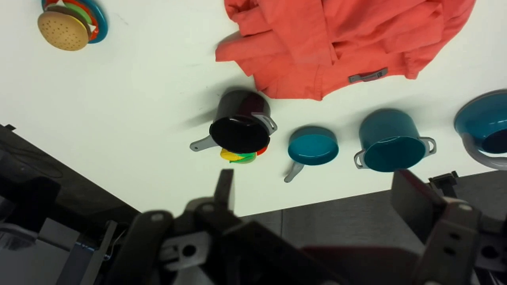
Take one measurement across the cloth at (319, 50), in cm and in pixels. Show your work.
Actual size ≈ 37.9 cm
Opposite edges: (216, 50), (440, 50)
Size in pixels = 440 − 216 = 224 px
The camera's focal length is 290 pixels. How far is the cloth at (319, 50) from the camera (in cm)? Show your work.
Depth = focal length × actual size ÷ size in pixels = 290 × 37.9 ÷ 224 = 49.1 cm
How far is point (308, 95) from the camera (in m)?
0.582
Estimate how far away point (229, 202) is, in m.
0.129
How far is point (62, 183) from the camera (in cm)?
251.0
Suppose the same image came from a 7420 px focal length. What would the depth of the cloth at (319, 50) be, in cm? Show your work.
Depth = focal length × actual size ÷ size in pixels = 7420 × 37.9 ÷ 224 = 1255.4 cm
